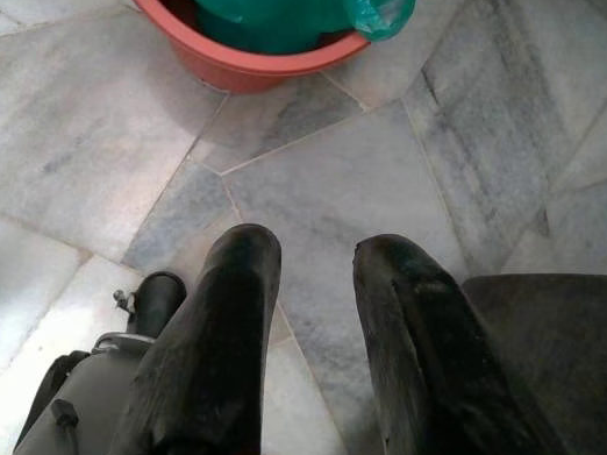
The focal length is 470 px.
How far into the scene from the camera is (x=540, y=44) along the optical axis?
2.454ft

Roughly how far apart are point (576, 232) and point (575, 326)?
40.5cm

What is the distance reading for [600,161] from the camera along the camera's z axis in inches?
31.40

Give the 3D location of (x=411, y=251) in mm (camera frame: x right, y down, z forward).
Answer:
(20, 5, 89)

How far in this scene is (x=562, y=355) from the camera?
0.435 m

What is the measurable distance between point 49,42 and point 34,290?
321 mm

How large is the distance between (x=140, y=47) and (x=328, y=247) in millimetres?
374

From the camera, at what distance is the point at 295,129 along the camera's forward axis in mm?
652

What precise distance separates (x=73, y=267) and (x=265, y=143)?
30.6 cm

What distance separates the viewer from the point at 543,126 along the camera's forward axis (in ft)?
2.488

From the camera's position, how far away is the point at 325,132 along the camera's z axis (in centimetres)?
66.2

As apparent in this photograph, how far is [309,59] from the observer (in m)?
0.397

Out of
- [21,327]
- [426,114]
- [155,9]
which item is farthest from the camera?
[426,114]

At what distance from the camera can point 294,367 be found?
67.1cm

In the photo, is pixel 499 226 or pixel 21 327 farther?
pixel 499 226

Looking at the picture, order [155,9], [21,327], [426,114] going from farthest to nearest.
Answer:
[426,114]
[21,327]
[155,9]

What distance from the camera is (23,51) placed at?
57.0 cm

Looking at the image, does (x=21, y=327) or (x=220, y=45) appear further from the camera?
(x=21, y=327)

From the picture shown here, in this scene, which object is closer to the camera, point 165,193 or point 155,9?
point 155,9

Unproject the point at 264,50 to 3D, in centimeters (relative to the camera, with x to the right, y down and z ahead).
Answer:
(-4.1, -18.1, 47.2)

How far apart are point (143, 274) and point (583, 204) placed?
0.703m

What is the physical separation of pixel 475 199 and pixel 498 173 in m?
0.057

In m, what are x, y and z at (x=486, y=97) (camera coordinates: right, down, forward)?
(0.278, -0.200, 0.725)
